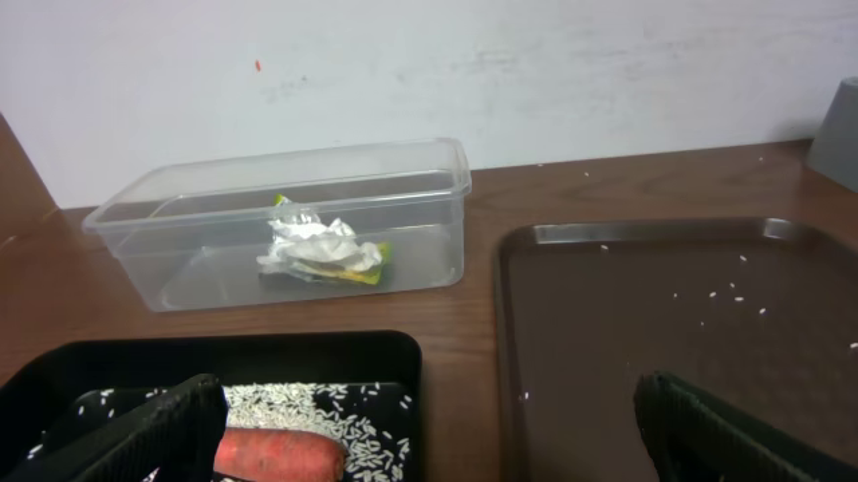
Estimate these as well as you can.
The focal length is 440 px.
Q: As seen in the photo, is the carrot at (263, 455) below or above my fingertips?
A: The carrot at (263, 455) appears below the fingertips in the photo.
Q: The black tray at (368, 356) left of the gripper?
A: Yes
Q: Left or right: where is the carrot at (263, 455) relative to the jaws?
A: That's left.
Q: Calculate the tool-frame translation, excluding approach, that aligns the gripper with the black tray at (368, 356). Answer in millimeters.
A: Move the gripper 43 millimeters to the left and 133 millimeters down.
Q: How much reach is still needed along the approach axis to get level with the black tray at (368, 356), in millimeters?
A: 167 millimeters along the approach axis.
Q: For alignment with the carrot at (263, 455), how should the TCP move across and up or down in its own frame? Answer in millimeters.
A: Aligning the claw with the carrot at (263, 455) in the gripper's own frame takes 91 millimeters to the left and 137 millimeters down.
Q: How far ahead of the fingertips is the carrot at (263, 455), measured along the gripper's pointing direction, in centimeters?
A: 9.0 centimeters.
